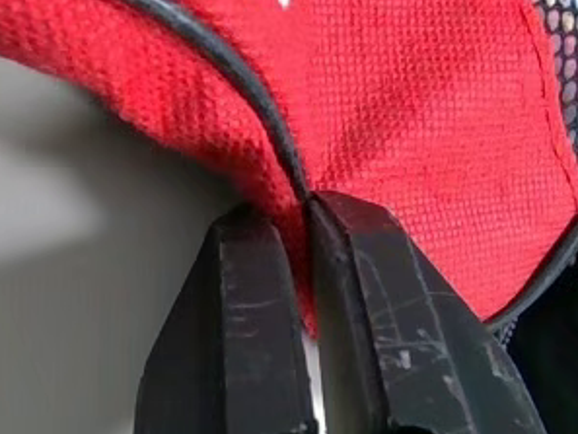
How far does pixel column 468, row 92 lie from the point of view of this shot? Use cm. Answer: 12.2 centimeters from the camera.
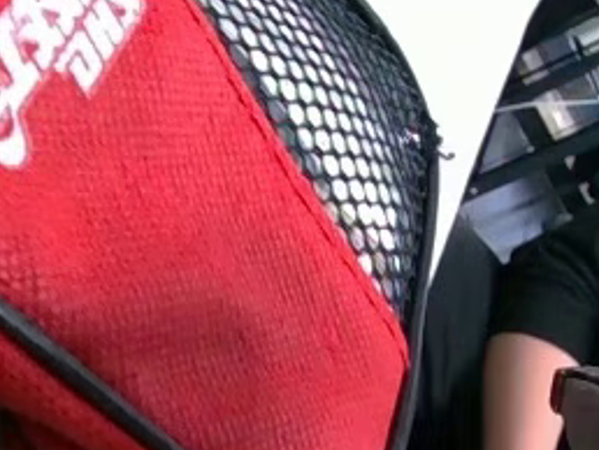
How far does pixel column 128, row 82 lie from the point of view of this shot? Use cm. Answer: 11.6 centimeters from the camera.
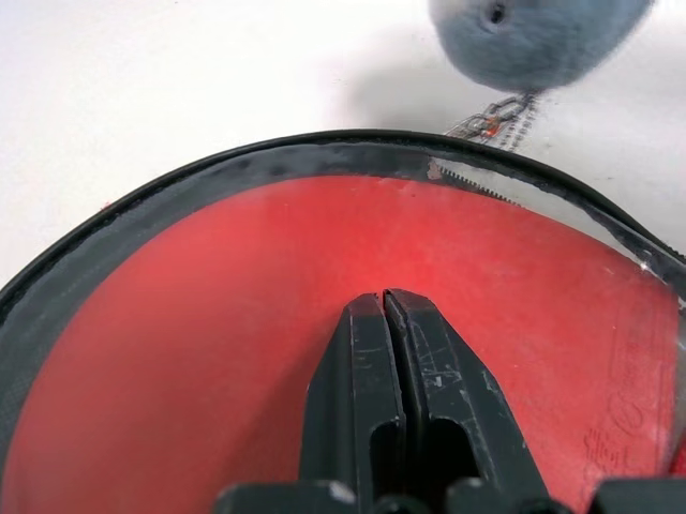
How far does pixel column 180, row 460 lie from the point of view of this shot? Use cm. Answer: 8.7 centimeters from the camera.
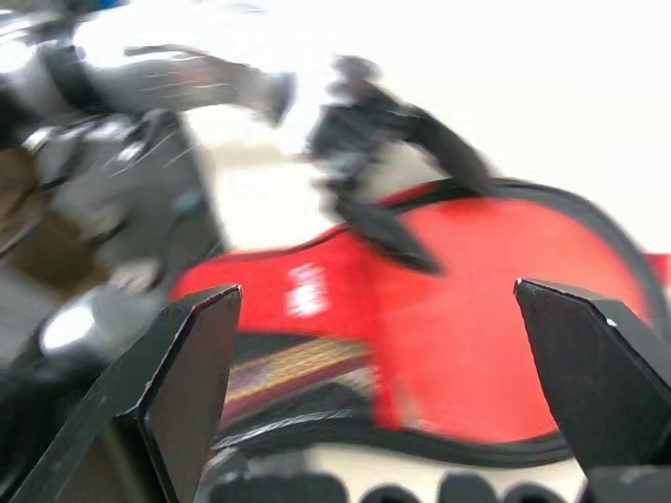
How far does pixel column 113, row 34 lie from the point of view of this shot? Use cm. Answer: 23.8 centimeters from the camera.
